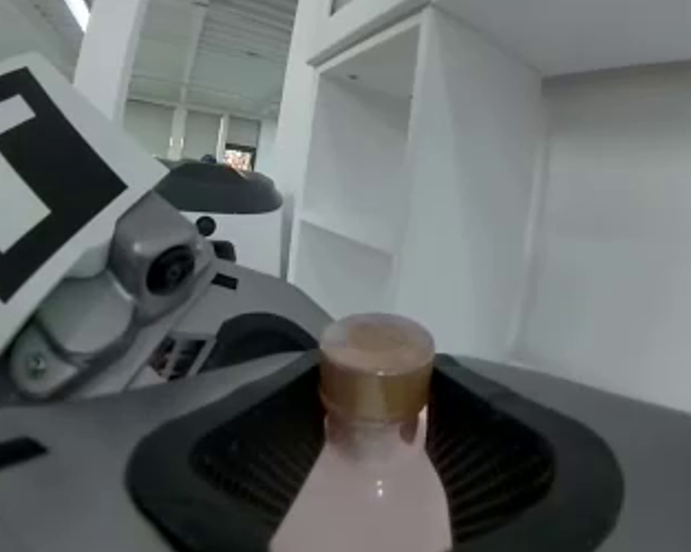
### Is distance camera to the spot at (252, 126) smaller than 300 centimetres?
no

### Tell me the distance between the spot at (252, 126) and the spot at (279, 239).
525.7 centimetres or so.

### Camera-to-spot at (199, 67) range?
365.2 centimetres from the camera.

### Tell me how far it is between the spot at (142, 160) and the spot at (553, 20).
I get 37.7 centimetres.

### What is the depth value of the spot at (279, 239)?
Depth: 99.3 centimetres.

